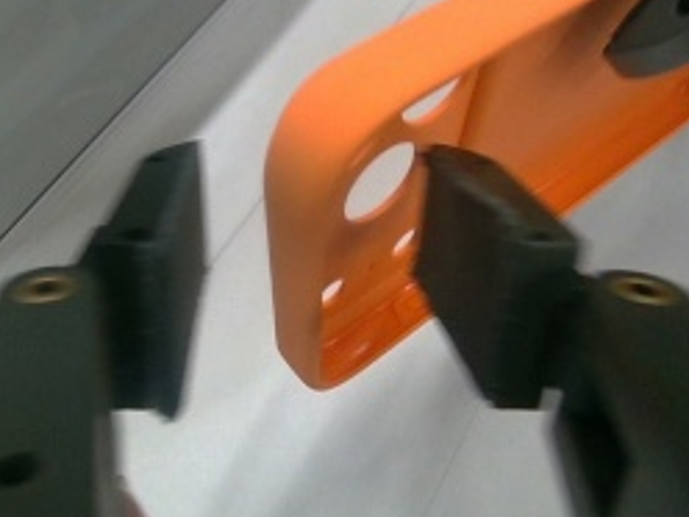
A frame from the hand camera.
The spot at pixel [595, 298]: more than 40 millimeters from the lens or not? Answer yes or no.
Yes.
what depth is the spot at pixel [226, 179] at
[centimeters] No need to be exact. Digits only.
20
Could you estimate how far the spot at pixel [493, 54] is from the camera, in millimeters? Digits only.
84
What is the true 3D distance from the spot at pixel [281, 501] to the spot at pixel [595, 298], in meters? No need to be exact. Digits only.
0.12
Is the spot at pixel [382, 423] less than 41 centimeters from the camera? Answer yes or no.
Yes.
